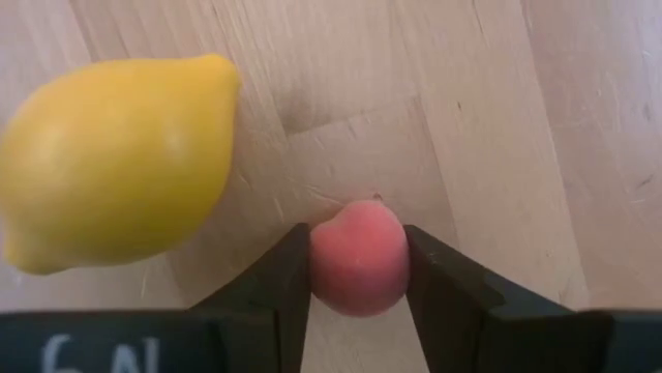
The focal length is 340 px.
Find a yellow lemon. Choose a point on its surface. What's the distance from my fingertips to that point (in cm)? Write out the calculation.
Where the fingertips would meet: pixel (362, 241), depth ≈ 10.9 cm
Yellow lemon: pixel (117, 160), depth ≈ 6.6 cm
Ahead = object depth − fingertip depth = 6.6 − 10.9 = -4.3 cm
Right of the fingertips ≈ -5.2 cm
Down from the fingertips ≈ -2.3 cm
Straight-line distance = √(ahead² + right² + down²) = √((-4.3)² + (-5.2)² + (-2.3)²) = 7.1 cm
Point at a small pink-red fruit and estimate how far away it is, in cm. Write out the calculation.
Pixel: (359, 257)
Opposite edges: (359, 201), (359, 316)
Span in the image = 316 − 201 = 115 px
Actual span ≈ 3.4 cm
Distance = focal length × actual span / span in the image = 340 × 3.4 / 115 = 10.1 cm
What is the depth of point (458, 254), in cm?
8.1
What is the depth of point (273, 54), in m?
0.110
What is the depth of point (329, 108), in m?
0.113
